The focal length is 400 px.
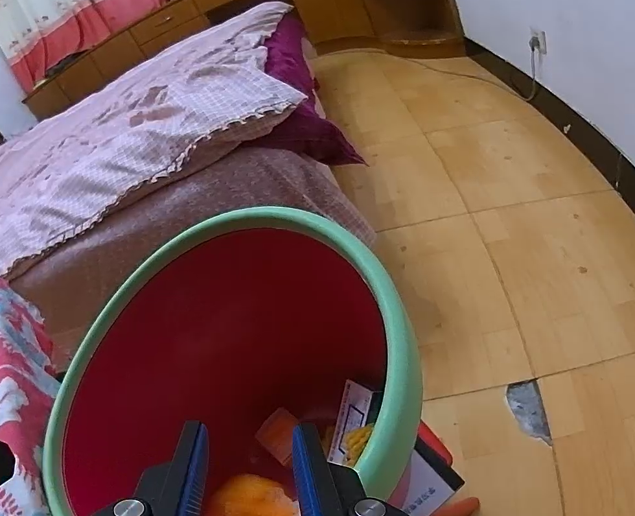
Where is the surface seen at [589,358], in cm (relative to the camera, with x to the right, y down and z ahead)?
(54.4, 16.1, 63.7)

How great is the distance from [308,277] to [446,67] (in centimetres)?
196.7

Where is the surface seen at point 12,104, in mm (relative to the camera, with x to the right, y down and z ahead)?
(-2379, -1423, 2425)

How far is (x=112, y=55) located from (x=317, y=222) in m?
3.075

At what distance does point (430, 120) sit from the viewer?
144.5 cm

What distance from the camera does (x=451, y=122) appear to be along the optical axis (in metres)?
1.395

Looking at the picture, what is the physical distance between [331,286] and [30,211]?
743mm

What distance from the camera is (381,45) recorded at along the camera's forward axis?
2.240 m

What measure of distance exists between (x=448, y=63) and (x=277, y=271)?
2032 millimetres

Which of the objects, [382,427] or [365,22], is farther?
[365,22]

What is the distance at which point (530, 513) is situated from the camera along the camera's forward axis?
48.2 centimetres

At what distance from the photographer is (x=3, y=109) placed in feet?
7.608

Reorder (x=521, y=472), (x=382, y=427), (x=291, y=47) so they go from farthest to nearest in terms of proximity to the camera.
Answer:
(x=291, y=47), (x=521, y=472), (x=382, y=427)

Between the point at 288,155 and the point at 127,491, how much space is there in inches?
19.95

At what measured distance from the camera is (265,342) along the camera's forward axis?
34.8cm

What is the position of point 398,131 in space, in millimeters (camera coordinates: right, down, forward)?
(309, -476, 1435)

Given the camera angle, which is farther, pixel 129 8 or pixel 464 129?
pixel 129 8

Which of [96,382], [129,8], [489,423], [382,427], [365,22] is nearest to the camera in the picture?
[382,427]

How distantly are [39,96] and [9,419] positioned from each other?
11.367 ft

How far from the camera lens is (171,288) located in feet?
0.982

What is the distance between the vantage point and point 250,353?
352 millimetres

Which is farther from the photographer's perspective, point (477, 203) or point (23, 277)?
point (477, 203)

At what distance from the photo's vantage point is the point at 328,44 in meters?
2.453
